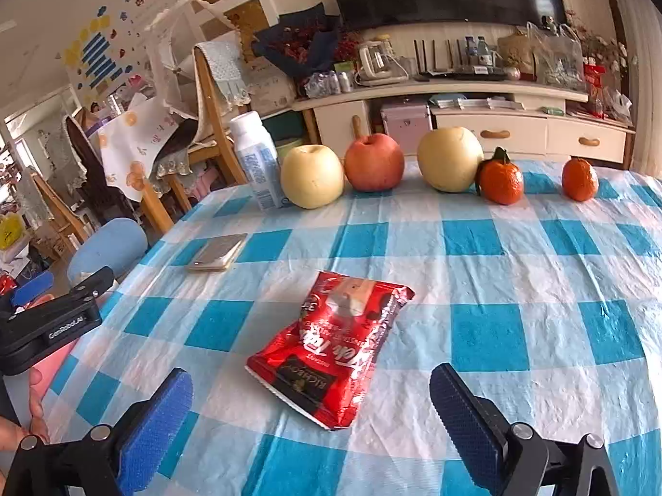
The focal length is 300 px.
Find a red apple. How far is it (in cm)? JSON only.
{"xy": [374, 162], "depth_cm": 31.7}
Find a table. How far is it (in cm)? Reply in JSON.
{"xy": [484, 328], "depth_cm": 17.9}
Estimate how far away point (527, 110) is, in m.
0.879
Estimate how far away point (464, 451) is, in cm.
7.3
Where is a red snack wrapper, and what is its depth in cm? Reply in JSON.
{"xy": [334, 348], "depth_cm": 18.7}
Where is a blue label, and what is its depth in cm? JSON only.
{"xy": [257, 162], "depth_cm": 34.7}
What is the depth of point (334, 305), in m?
0.204
